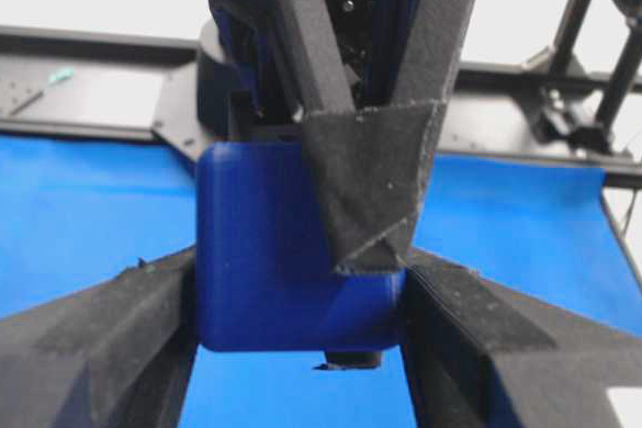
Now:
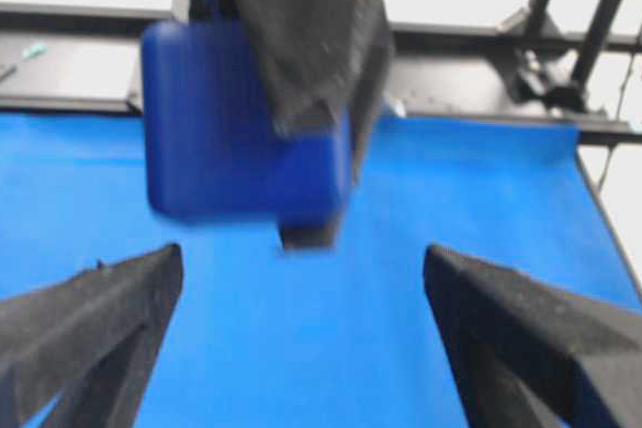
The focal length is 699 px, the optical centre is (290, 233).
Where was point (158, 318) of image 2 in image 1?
on the gripper
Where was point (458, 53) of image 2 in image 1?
[482, 90]
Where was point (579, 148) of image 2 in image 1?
[604, 190]
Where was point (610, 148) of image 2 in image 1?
[635, 191]
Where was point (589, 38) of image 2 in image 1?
[615, 80]
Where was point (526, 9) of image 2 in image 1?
[551, 48]
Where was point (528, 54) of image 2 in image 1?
[553, 93]
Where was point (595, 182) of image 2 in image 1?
[620, 226]
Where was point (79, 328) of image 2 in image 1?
on the gripper
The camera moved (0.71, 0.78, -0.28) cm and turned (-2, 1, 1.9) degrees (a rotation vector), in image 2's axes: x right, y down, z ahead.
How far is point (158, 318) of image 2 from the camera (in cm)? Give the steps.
Same point in image 1: it moves with the camera, so can't triangulate
Depth by eye ~ 15.0 cm
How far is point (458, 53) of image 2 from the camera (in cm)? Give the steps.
Same point in image 1: (482, 90)
Lens distortion: small
With the camera's turn undone = (482, 90) rotated by (2, -1, -1.9) degrees = (465, 59)
Shift in x = 465 - 458 = 7 px, too small to triangulate
Depth by eye ~ 75.2 cm
